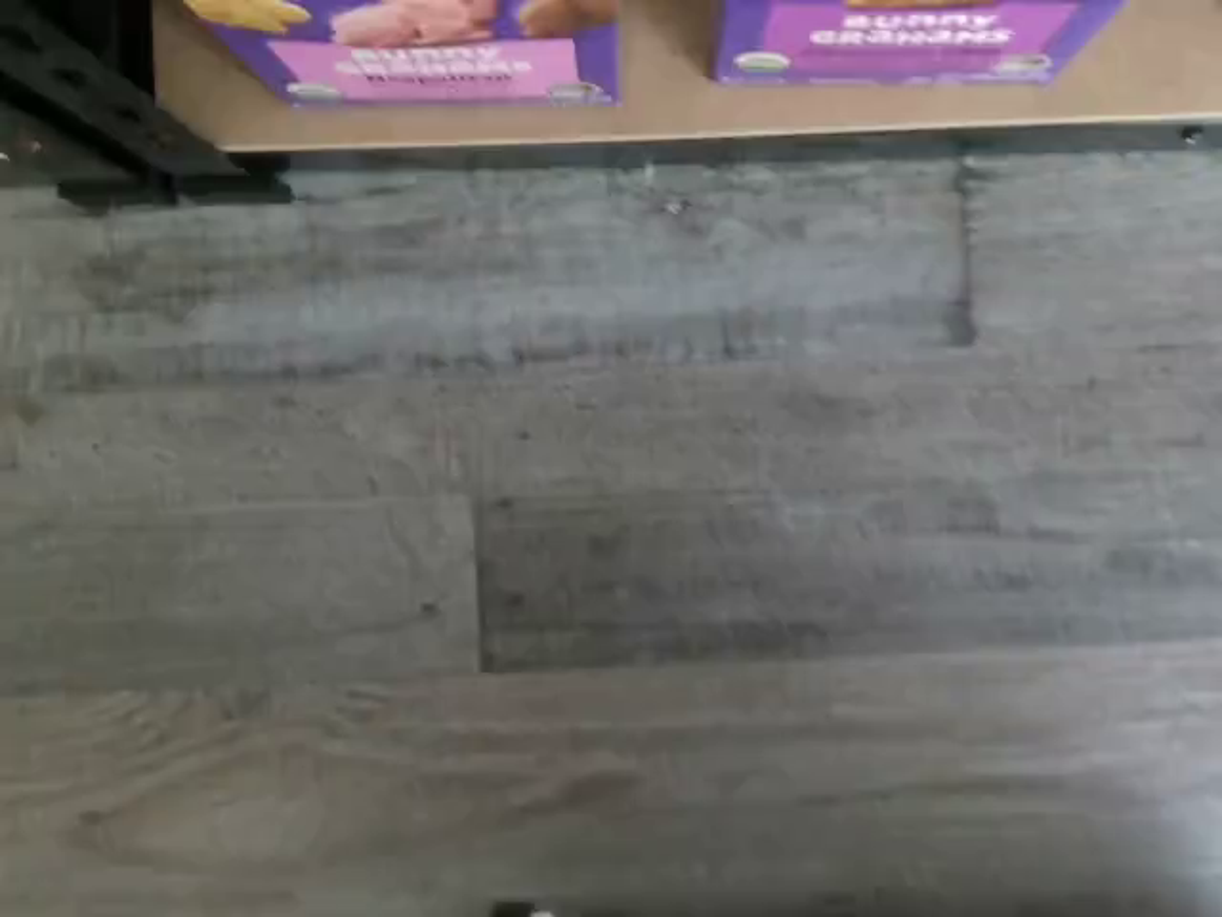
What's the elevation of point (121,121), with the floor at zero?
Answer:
It's 11.9 centimeters up.
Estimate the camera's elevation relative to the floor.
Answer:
The camera is at 54.7 centimeters.
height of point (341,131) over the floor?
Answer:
It's 7.3 centimeters up.
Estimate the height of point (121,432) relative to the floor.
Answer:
It's 0.0 centimeters up.
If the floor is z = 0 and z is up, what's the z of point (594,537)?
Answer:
Its height is 0.0 centimeters.
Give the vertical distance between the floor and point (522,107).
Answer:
It's 7.5 centimeters up.
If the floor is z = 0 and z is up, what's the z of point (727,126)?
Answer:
It's 6.9 centimeters up.
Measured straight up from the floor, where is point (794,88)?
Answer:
It's 7.4 centimeters up.
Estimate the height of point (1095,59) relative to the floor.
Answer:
It's 7.0 centimeters up.
